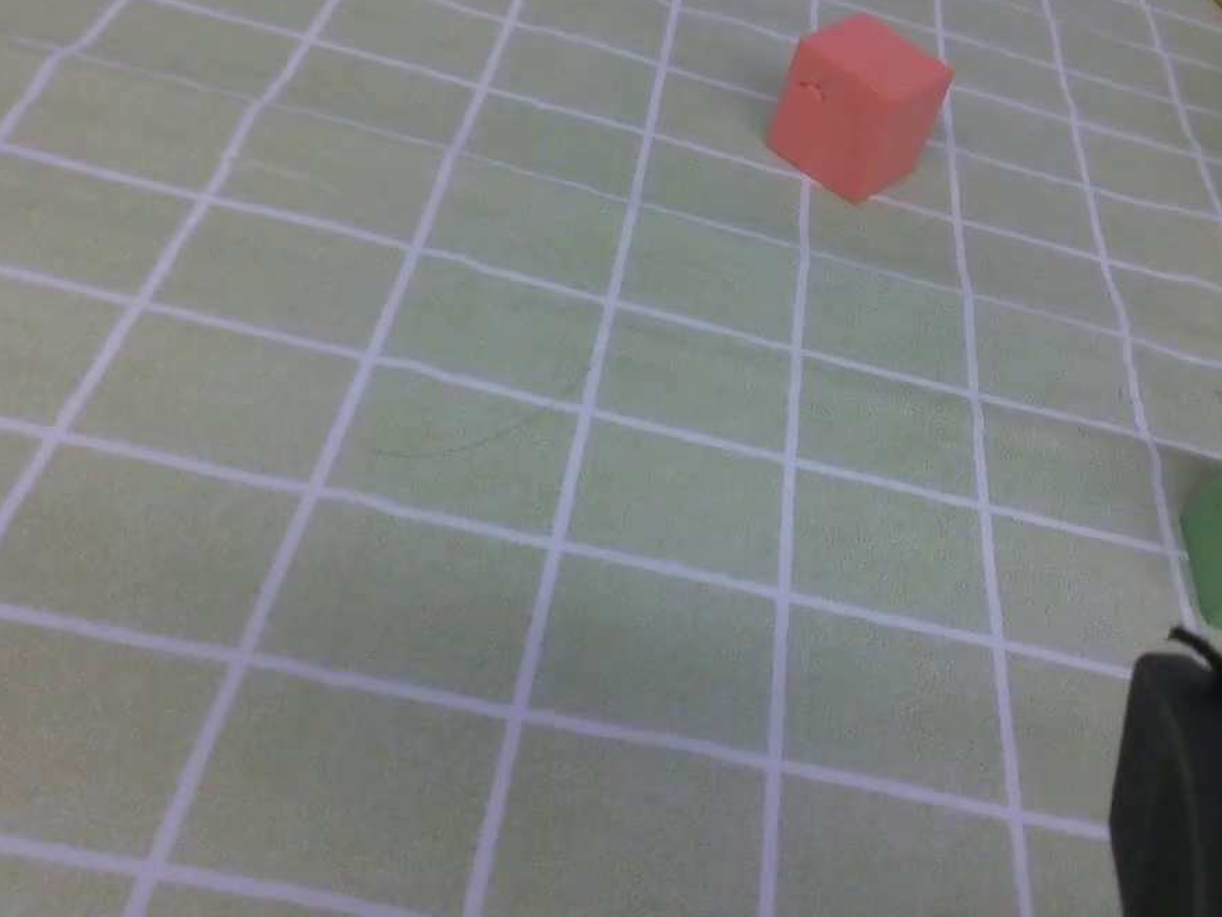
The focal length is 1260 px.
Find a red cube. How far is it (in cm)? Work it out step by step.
Location: (865, 89)
Endpoints: (810, 175), (902, 36)
Apparent size = √((902 − 810)² + (175 − 36)²) = 167 px
True size ≈ 4.9 cm
Depth = focal length × true size / apparent size = 1260 × 4.9 / 167 = 37.0 cm
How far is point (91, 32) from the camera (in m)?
0.329
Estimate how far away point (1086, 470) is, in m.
0.318
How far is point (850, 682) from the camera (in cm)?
25.3
